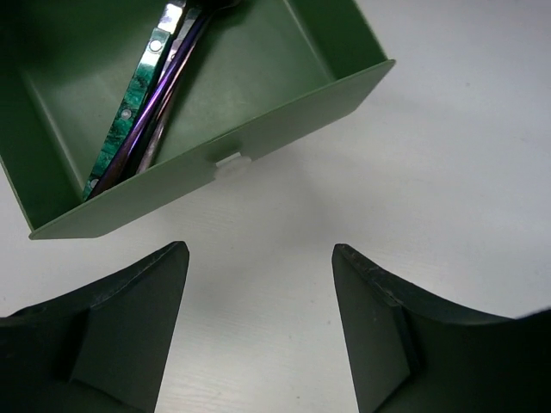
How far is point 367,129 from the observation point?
0.364 metres

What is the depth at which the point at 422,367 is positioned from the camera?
0.203 feet

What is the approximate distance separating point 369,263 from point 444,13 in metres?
0.415

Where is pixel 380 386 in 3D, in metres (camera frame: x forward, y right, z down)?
(0.085, 0.028, 0.044)

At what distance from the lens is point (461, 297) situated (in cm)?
33.1

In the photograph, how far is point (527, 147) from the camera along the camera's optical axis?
14.26 inches

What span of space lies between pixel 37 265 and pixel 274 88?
0.294 meters

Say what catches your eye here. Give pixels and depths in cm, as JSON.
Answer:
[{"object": "white knob", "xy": [228, 163], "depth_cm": 18.2}]

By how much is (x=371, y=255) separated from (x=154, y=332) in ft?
0.876

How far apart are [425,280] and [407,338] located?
296mm

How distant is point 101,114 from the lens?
20.5 cm

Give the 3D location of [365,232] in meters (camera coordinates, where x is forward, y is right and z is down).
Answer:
(0.342, 0.095, 0.021)

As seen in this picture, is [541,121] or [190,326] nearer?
[190,326]

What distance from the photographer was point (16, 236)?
0.337 m

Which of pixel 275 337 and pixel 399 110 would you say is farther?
pixel 399 110

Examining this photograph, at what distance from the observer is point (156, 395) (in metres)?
0.113

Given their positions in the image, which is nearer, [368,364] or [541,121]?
[368,364]

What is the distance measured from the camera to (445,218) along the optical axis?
0.346 metres
